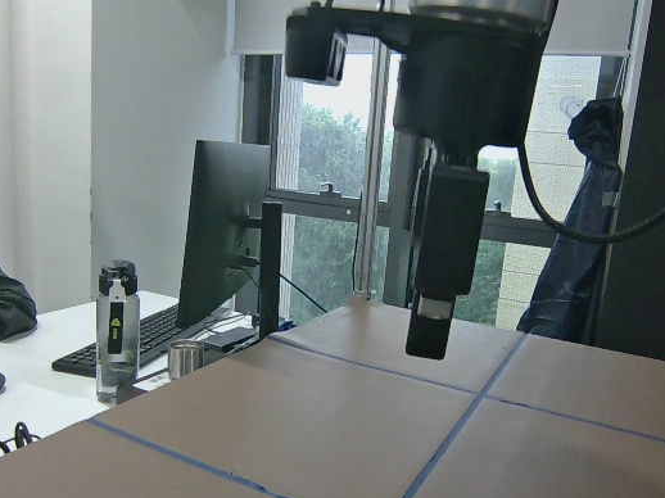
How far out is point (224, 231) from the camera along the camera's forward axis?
3.707ft

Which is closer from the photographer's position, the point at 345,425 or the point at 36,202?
the point at 345,425

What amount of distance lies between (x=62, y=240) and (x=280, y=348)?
5.478 feet

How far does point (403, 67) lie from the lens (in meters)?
0.349

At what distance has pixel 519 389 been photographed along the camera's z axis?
94.3 cm

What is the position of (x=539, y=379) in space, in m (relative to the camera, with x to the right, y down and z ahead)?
(0.348, 0.219, 0.989)

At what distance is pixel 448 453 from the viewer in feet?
2.350

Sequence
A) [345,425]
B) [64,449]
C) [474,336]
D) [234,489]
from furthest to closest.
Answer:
[474,336] > [345,425] > [64,449] > [234,489]

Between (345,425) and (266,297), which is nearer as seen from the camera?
(345,425)

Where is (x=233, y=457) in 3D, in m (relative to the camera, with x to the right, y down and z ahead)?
(-0.113, 0.237, 0.672)

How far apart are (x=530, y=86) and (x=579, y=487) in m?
0.511

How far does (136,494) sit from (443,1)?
1.725ft

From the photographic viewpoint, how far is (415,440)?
29.30 inches

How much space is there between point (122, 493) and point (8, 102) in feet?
7.413

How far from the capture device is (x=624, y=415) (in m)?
0.869

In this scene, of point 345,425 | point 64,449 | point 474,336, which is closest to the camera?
point 64,449

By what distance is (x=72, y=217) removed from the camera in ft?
7.745

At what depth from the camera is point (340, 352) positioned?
1.054m

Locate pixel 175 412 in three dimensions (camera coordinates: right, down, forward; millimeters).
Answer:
(-204, 213, 774)

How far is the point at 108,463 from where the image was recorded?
64.0 centimetres

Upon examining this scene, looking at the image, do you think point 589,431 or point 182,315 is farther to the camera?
point 182,315

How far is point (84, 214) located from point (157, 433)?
182.7cm

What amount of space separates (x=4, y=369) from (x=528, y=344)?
100.4cm
